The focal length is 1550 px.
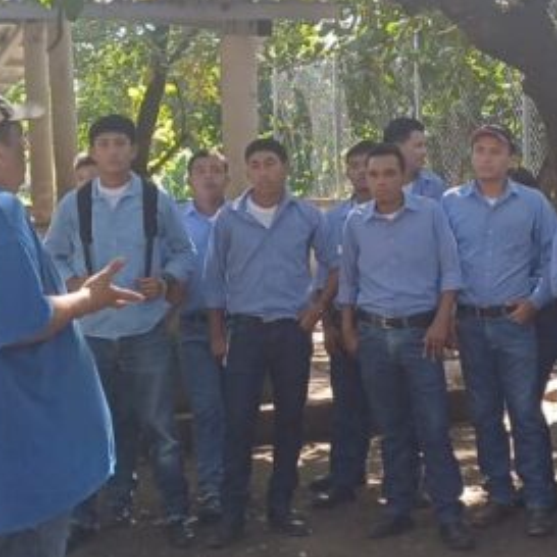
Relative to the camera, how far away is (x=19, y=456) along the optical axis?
3.97 metres

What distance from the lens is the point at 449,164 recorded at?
567 inches

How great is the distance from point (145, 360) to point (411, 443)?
130cm

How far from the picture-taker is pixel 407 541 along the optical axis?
704cm

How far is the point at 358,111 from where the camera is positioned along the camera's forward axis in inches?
593

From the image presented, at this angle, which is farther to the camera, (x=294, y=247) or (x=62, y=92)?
(x=62, y=92)

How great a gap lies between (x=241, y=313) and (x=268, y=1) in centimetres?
403

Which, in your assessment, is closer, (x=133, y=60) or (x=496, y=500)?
(x=496, y=500)

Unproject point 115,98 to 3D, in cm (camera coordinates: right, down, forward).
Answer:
(-219, -241, 2098)

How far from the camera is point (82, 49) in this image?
62.6 ft

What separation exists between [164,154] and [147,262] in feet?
45.4

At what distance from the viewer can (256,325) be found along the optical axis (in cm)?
725

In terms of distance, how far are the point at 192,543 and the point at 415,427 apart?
1164 mm

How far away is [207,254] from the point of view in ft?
24.8

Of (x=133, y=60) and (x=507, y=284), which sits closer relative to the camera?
(x=507, y=284)

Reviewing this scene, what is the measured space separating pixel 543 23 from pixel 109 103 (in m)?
12.9

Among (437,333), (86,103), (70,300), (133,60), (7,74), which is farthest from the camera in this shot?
(86,103)

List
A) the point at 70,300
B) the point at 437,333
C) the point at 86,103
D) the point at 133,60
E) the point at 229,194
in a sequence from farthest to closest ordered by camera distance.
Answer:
the point at 86,103 → the point at 133,60 → the point at 229,194 → the point at 437,333 → the point at 70,300

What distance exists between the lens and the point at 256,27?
1092 centimetres

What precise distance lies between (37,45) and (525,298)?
4950 mm

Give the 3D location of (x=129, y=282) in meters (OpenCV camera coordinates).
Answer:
(-0.68, 0.02, 7.09)

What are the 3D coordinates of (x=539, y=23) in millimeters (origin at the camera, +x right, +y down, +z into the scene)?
(1476, -1440, 8779)

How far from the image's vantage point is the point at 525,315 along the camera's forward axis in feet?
23.2
